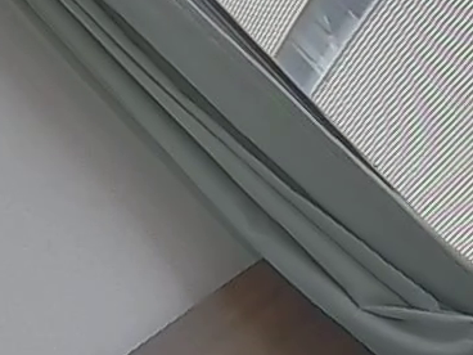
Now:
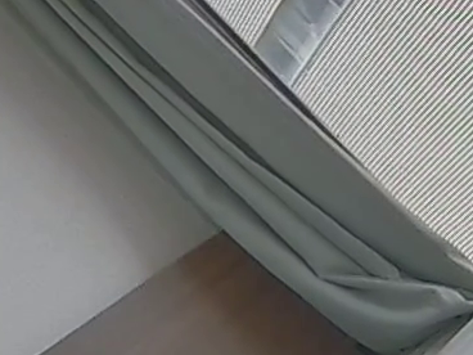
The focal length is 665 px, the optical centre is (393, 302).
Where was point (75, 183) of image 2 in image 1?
[117, 211]
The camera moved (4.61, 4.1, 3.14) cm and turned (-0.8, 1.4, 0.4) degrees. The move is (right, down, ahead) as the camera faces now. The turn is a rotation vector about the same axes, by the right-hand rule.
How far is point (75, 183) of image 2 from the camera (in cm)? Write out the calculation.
In image 1: (117, 211)
Lens distortion: too large to triangulate
Estimated depth ≈ 134.7 cm
